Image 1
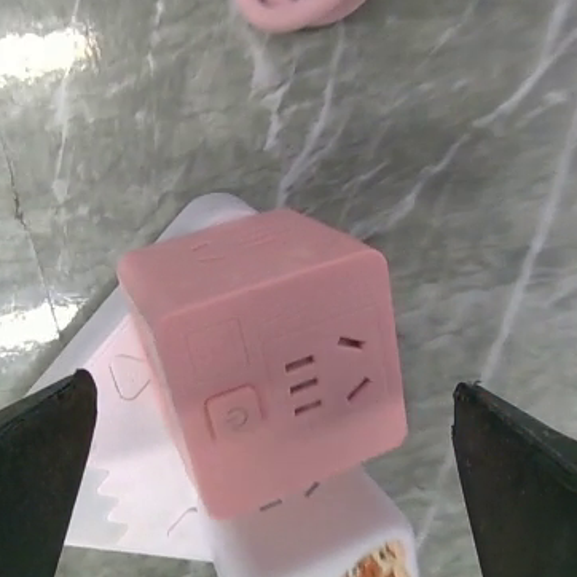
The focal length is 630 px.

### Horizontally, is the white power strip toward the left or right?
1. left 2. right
1. left

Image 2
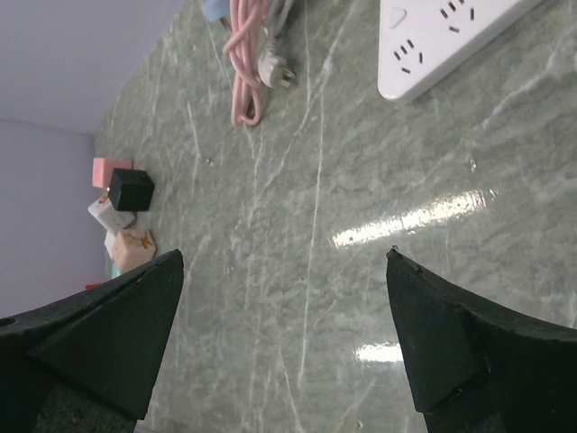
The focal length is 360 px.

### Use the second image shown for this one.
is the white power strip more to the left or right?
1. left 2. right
2. right

